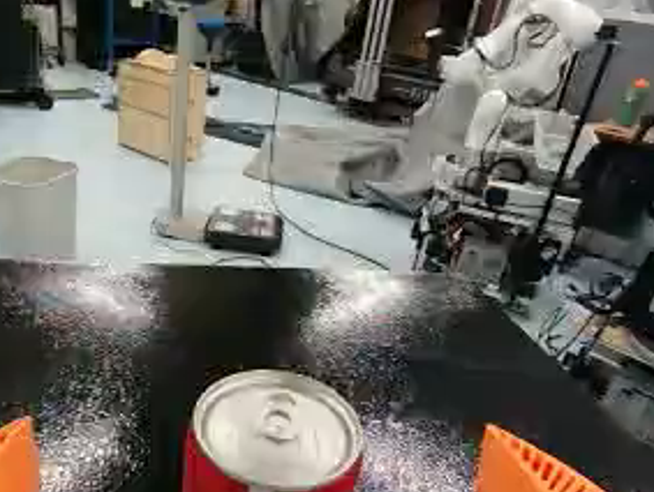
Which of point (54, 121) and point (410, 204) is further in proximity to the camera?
point (54, 121)

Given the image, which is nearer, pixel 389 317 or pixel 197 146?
pixel 389 317

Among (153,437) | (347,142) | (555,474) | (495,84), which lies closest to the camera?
(555,474)

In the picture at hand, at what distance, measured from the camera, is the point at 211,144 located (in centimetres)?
426.5

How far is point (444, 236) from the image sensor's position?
7.991 feet

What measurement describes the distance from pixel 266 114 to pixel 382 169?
6.933ft

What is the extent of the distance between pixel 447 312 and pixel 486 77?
200.2cm

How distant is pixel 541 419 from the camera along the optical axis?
37.6cm

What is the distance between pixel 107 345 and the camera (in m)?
0.37

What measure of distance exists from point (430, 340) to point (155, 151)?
11.374ft

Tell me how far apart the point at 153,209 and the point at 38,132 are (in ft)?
5.46

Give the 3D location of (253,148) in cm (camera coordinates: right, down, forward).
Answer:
(-57.7, -73.0, 432.4)

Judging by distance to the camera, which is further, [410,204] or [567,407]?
[410,204]

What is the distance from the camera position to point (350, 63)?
22.988ft

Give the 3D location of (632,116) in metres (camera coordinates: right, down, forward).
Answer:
(1.472, -0.612, 2.966)

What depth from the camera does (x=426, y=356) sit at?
1.388ft

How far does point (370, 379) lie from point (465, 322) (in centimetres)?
13.5

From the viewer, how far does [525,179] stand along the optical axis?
2431mm

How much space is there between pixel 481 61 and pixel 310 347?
2.08 m

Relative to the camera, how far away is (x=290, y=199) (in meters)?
3.30

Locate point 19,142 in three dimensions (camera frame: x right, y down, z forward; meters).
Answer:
(-2.036, -0.690, 3.565)

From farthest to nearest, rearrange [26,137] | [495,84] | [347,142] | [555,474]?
[347,142] > [26,137] > [495,84] > [555,474]

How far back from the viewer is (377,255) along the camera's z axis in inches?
108.73
